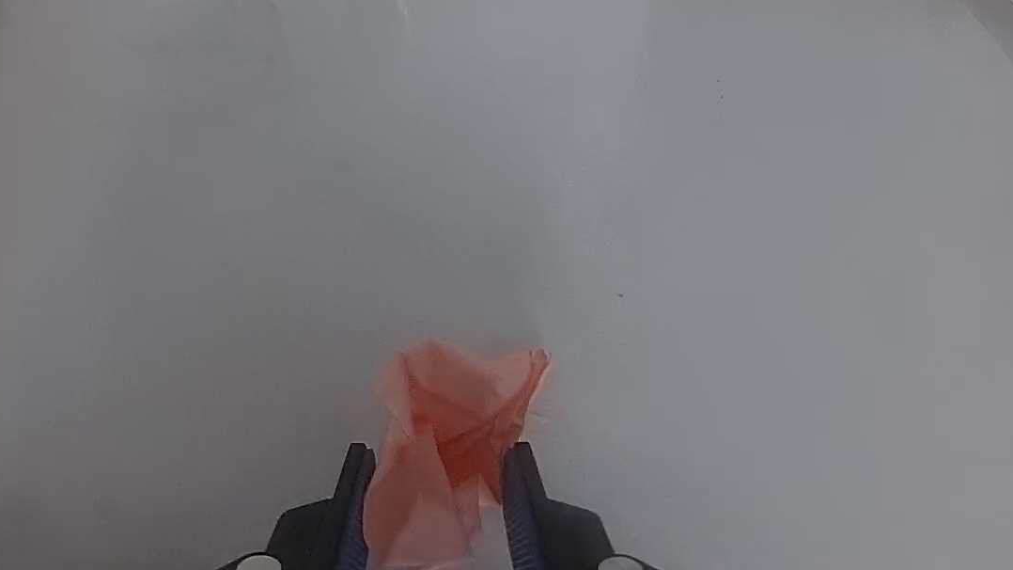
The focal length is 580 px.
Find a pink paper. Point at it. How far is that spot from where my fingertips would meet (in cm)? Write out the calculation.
Where the fingertips would meet: at (441, 479), depth ≈ 12.9 cm
Pink paper: at (457, 409), depth ≈ 12.0 cm
Forward = object depth − fingertip depth = 12.0 − 12.9 = -0.9 cm
Right of the fingertips ≈ 0.3 cm
Down from the fingertips ≈ -1.8 cm
Distance = √(forward² + right² + down²) = √((-0.9)² + 0.3² + (-1.8)²) = 2.0 cm
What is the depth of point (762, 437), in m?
0.13
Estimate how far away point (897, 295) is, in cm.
14.1
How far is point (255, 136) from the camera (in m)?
0.19
